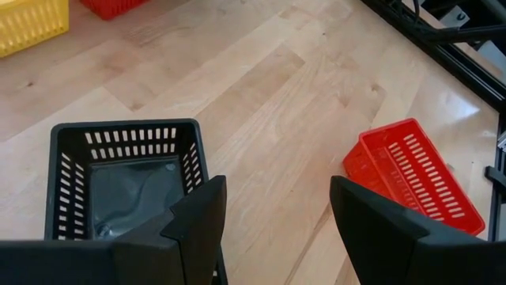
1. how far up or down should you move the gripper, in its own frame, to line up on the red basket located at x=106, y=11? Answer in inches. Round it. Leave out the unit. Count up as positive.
4
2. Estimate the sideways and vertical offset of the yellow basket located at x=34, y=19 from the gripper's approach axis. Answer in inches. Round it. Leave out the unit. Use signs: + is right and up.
(-9, 3)
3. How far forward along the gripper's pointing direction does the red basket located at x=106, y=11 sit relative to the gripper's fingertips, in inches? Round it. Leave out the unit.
10
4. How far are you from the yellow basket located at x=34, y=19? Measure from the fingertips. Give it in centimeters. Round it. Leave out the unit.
30
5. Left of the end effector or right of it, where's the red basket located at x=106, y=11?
left
